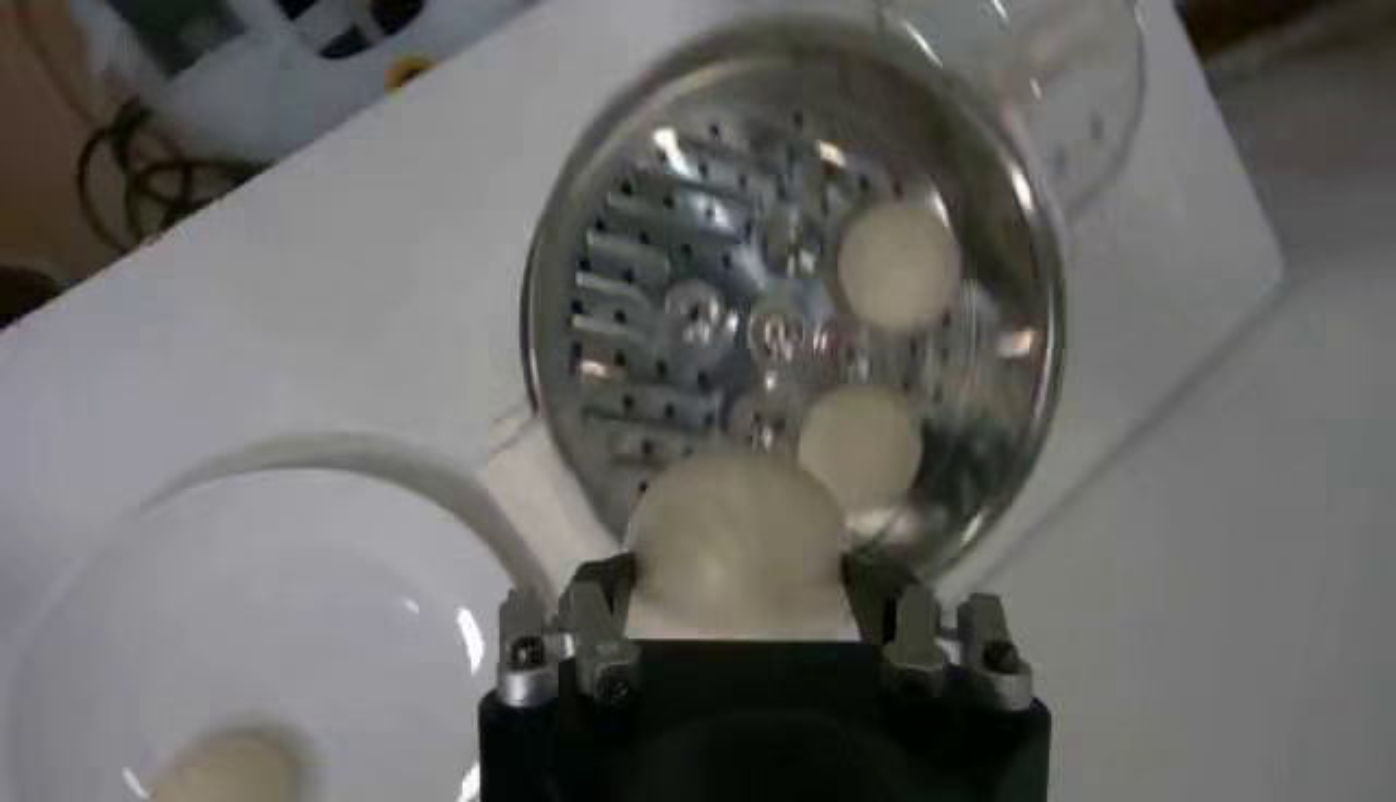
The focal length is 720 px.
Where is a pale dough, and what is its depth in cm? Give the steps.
Position in the image: (899, 251)
Endpoints: (899, 203), (899, 332)
Size in pixels = 332 - 203 = 129 px
Physical size ≈ 7.4 cm
Distance from the camera = focal length * physical size / size in pixels = 720 * 7.4 / 129 = 41.3 cm
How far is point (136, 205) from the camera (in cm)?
108.4
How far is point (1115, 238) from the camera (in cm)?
68.1
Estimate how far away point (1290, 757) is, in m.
0.40
